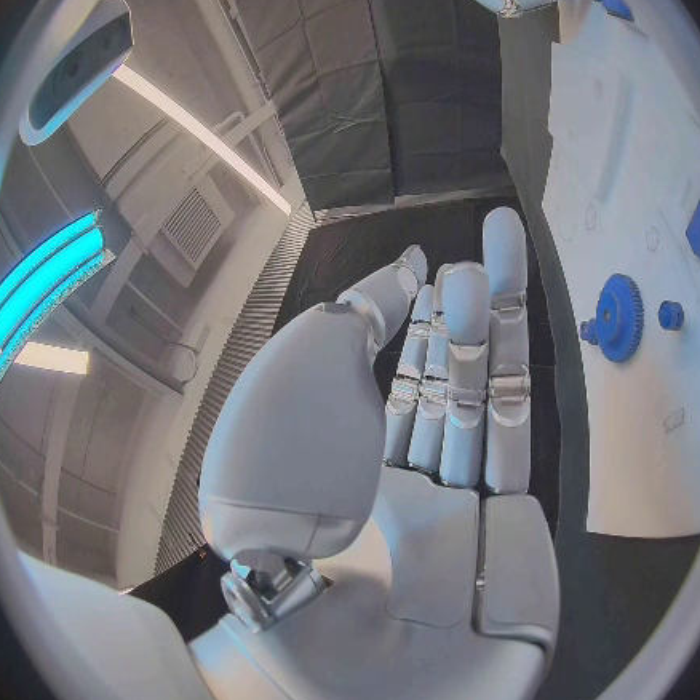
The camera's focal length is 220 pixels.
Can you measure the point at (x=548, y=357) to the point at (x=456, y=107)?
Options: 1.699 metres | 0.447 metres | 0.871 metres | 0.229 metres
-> 0.871 metres
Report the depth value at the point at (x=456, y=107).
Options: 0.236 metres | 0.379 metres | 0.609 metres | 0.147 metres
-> 0.609 metres
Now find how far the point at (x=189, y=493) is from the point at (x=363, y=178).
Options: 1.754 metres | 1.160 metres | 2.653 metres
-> 1.754 metres
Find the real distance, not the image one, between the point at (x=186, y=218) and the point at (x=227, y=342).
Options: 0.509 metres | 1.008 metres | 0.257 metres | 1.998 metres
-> 1.008 metres
